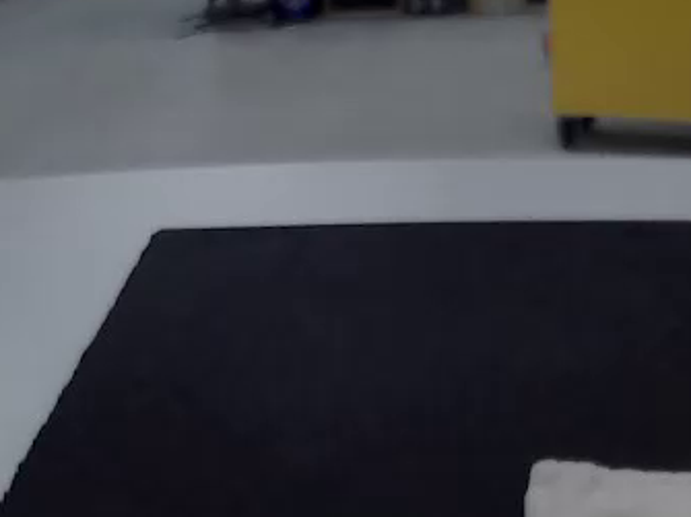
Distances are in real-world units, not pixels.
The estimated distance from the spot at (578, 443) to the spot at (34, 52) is 6.87 metres.
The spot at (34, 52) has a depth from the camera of 6.93 metres.
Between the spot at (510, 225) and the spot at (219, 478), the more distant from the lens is the spot at (510, 225).
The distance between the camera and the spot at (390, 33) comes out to 6.65 metres.
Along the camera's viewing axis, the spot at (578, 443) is 0.56 metres out.
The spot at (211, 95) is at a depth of 5.22 metres.
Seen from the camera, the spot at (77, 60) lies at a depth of 6.47 metres.
